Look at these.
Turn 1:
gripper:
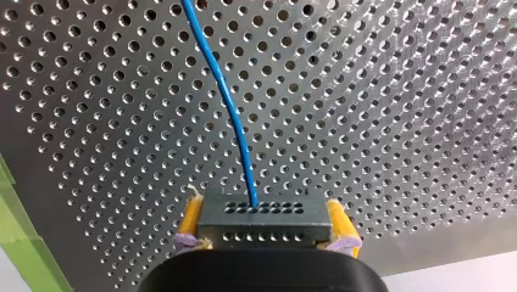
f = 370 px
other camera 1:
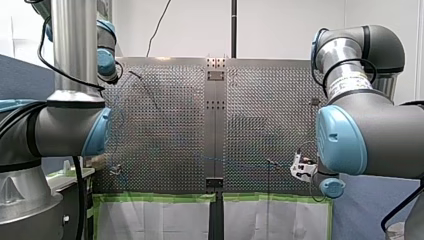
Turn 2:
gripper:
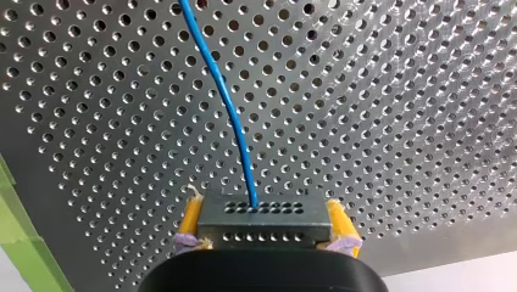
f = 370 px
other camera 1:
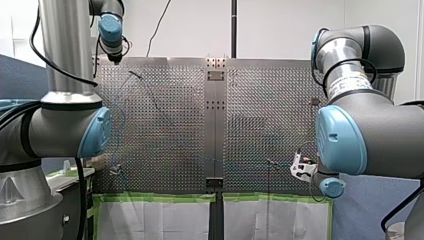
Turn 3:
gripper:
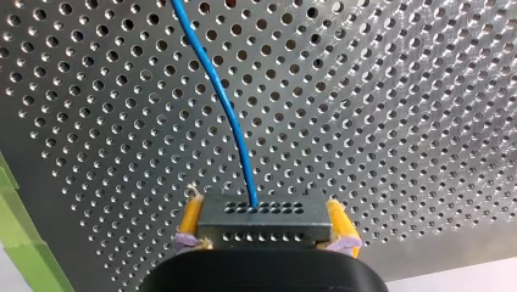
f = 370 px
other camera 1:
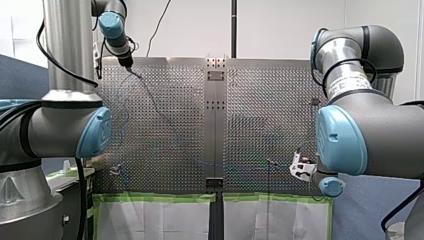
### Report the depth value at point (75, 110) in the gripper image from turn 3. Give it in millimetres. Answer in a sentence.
Point (75, 110) in the gripper image from turn 3 sits 303mm from the camera.

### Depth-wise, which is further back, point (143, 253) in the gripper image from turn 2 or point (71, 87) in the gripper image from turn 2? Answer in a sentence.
Between point (71, 87) in the gripper image from turn 2 and point (143, 253) in the gripper image from turn 2, the one that lies farther from the camera is point (143, 253) in the gripper image from turn 2.

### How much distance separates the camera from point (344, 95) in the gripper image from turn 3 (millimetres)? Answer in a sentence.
Point (344, 95) in the gripper image from turn 3 sits 313mm from the camera.

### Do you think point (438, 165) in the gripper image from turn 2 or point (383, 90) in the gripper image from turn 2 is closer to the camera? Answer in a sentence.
Of point (438, 165) in the gripper image from turn 2 and point (383, 90) in the gripper image from turn 2, the one in front from the camera's view is point (383, 90) in the gripper image from turn 2.

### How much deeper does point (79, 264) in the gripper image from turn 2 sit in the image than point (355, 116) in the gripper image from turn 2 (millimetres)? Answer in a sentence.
From the camera, point (79, 264) in the gripper image from turn 2 is more distant than point (355, 116) in the gripper image from turn 2 by 64mm.

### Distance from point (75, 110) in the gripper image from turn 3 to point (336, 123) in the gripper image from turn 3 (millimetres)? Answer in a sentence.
Taking depth into account, point (336, 123) in the gripper image from turn 3 and point (75, 110) in the gripper image from turn 3 are 221mm apart.

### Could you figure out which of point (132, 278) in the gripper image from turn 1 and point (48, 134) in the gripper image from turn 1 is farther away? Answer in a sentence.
Of the two, point (132, 278) in the gripper image from turn 1 and point (48, 134) in the gripper image from turn 1, the farther is point (132, 278) in the gripper image from turn 1.

